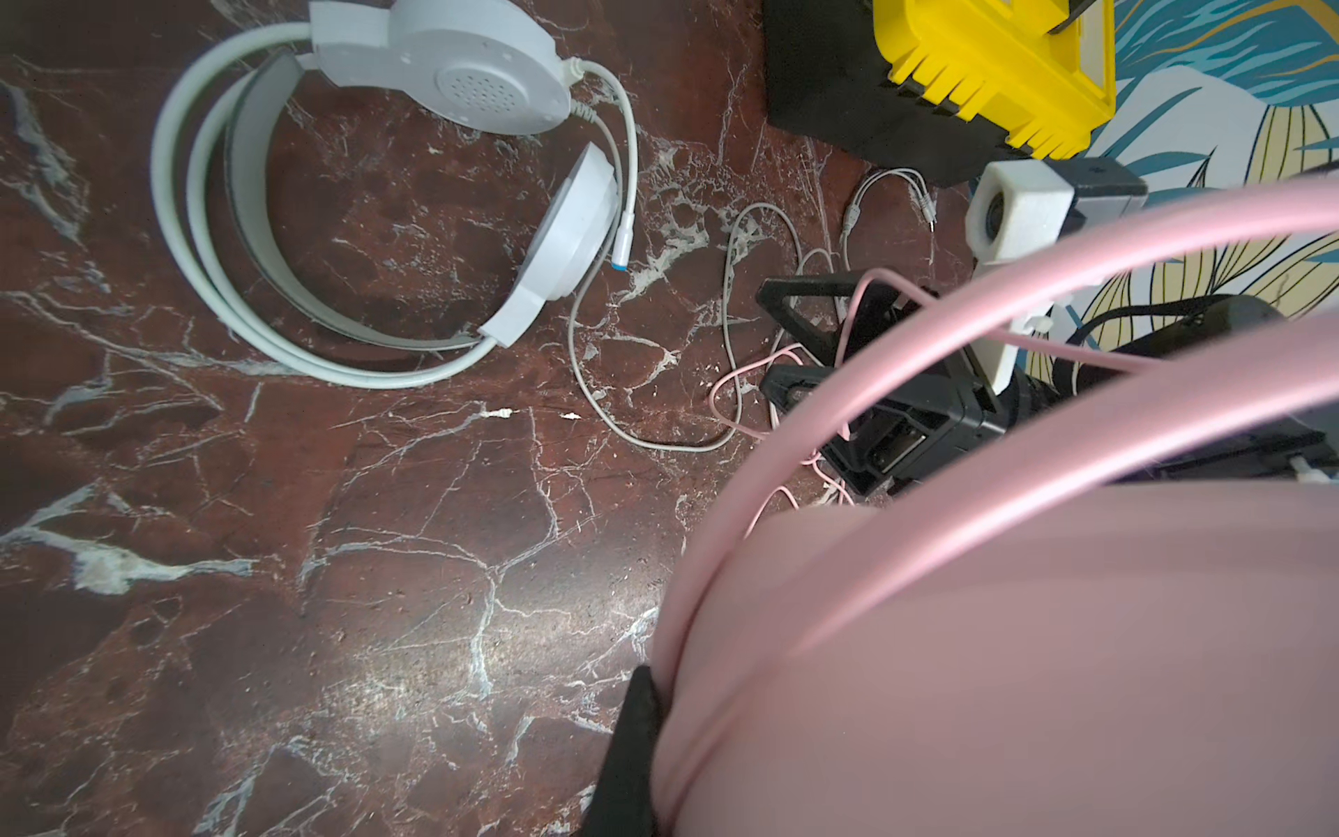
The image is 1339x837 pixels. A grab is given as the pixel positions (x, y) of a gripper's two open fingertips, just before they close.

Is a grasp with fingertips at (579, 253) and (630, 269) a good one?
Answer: Yes

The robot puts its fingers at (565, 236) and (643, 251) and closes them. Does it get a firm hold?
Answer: Yes

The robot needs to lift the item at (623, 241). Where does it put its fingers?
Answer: [[591, 212], [637, 221]]

